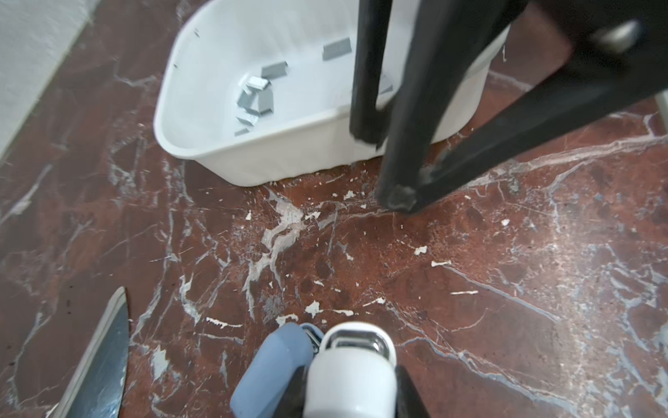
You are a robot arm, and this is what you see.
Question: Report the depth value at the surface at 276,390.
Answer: about 14.9cm

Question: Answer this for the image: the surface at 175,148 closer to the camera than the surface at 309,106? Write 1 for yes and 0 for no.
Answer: 1

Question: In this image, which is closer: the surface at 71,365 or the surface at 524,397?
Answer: the surface at 524,397

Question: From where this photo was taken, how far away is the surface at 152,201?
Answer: about 28.8cm

